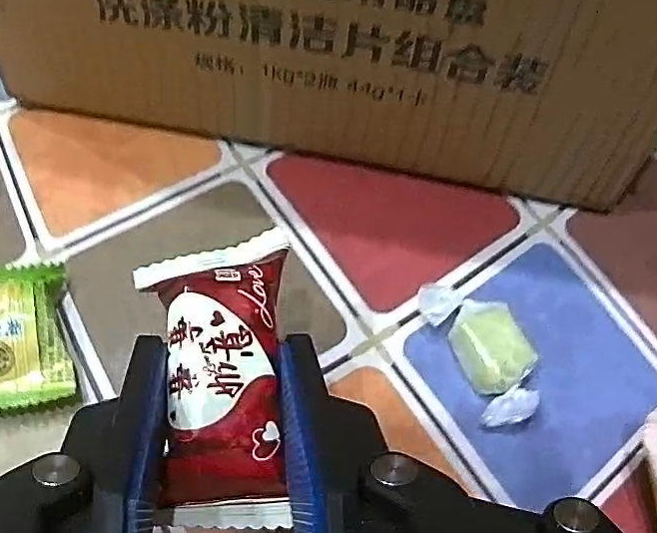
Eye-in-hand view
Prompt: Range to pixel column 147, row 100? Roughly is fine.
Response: Looks like 20 cm.

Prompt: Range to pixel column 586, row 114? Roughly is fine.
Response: Looks like 17 cm.

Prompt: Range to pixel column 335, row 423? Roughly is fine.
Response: Looks like 10 cm.

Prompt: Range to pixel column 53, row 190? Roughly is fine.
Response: Looks like 19 cm.

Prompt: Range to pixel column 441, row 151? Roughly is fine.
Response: Looks like 19 cm.

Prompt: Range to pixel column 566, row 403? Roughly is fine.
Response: Looks like 17 cm.

